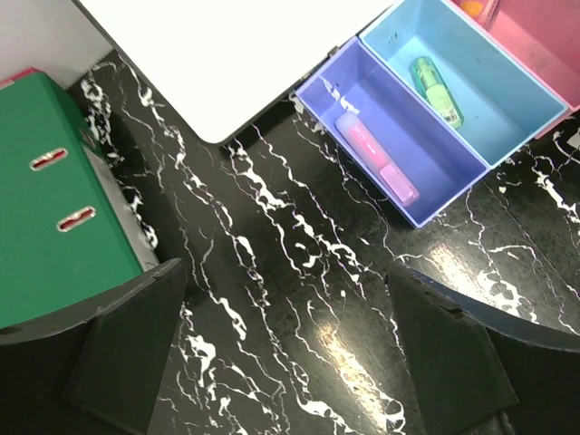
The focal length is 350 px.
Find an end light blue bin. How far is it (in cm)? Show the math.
Pixel: (436, 159)
Edge pixels: (327, 60), (452, 199)
Size in the image = √((452 - 327)² + (199 - 60)²) = 187 px
True size ≈ 18.2 cm
Distance = focal length × true size / size in the image = 350 × 18.2 / 187 = 34.1 cm
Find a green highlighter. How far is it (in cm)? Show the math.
Pixel: (430, 83)
Edge pixels: (416, 60), (455, 128)
Size in the image = √((455 - 416)² + (128 - 60)²) = 78 px
True size ≈ 8.4 cm
Distance = focal length × true size / size in the image = 350 × 8.4 / 78 = 37.7 cm
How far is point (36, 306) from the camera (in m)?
0.347
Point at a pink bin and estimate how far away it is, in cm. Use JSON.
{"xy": [536, 31], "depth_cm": 34.2}
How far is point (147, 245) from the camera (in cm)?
42.4
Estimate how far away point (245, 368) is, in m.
0.390
